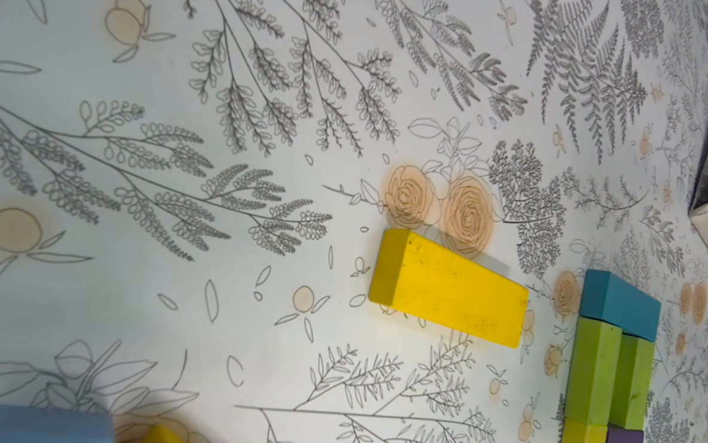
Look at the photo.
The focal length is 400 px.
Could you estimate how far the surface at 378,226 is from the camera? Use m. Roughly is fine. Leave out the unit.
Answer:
0.17
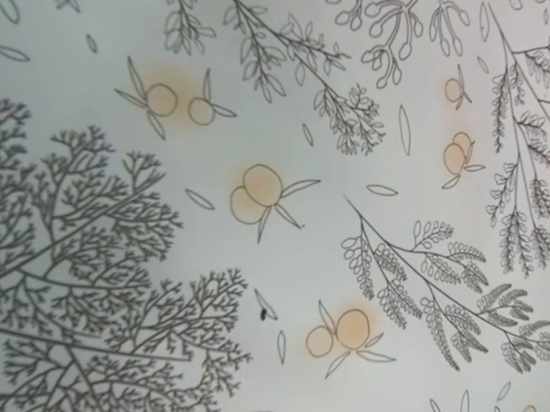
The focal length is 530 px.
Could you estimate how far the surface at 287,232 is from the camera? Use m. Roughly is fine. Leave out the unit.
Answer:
0.14
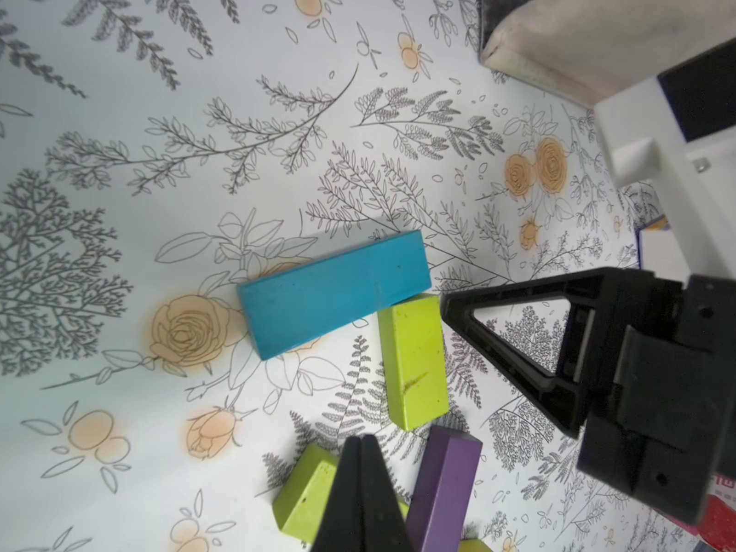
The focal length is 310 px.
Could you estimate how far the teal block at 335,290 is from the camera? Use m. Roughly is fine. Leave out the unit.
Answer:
0.13
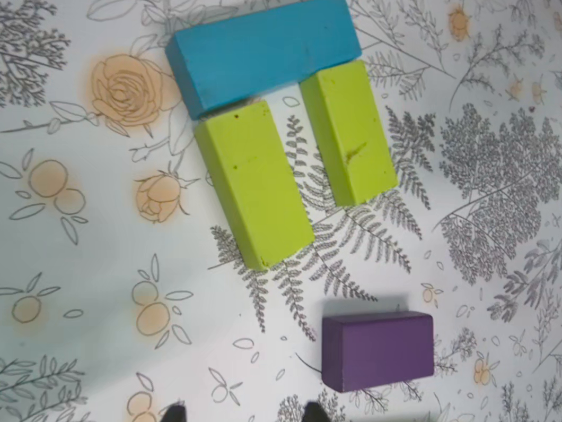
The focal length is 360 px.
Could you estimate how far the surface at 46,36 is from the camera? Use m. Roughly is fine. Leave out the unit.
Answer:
0.12
